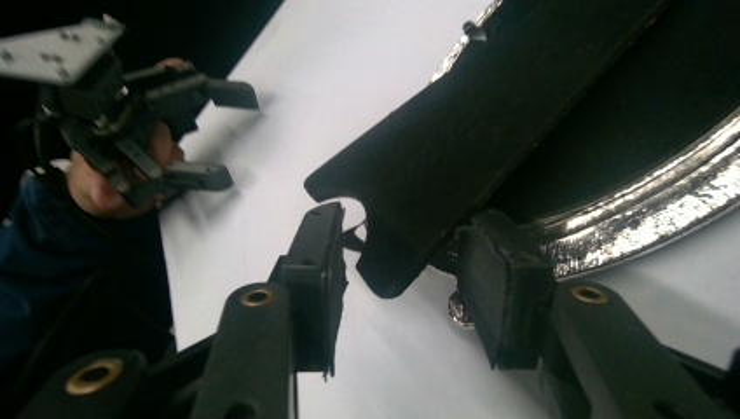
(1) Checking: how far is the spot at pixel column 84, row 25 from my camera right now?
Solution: About 24.6 cm
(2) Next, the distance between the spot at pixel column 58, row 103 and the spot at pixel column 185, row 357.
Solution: About 27.3 cm
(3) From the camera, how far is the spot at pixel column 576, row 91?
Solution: About 9.4 cm
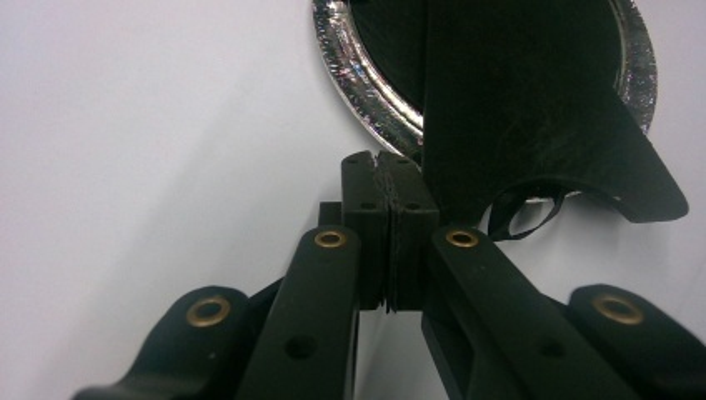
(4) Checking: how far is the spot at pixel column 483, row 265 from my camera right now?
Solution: About 6.7 cm
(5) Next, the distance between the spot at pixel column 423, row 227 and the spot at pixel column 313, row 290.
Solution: About 3.0 cm
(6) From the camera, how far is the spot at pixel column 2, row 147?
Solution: About 12.0 cm
